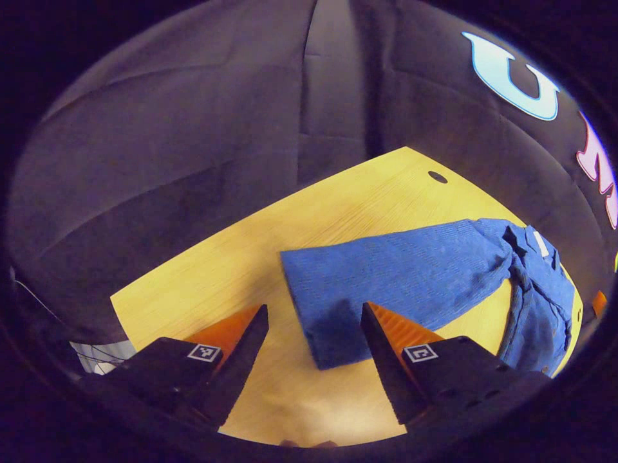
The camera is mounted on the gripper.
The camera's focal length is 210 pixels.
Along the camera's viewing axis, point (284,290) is 6.9 inches out.
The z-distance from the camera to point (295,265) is 7.6 inches.
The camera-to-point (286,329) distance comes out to 5.9 inches.
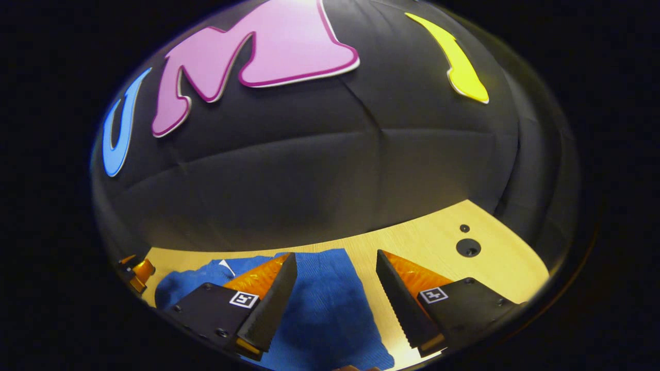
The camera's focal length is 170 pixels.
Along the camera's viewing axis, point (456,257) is 8.2 inches out.
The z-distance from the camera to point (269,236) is 11.6 inches.
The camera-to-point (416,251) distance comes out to 10.0 inches.
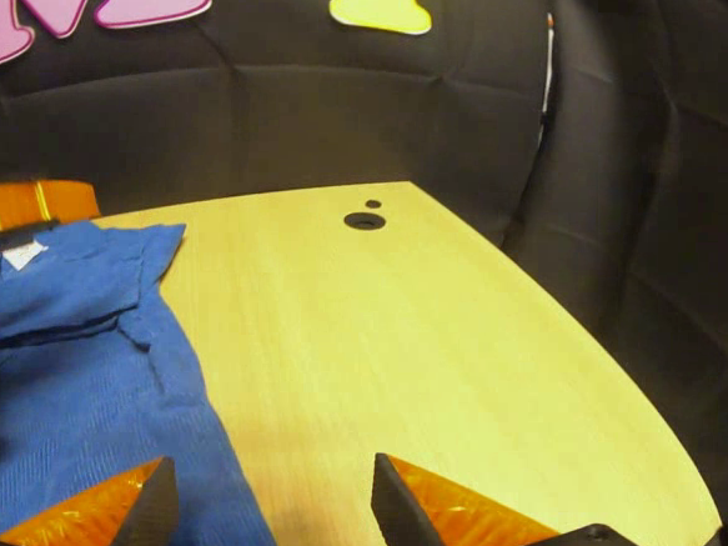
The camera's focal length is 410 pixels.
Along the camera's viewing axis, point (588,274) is 29.5 inches out.
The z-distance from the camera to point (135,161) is 19.3 inches.
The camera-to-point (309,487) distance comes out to 7.8 inches.
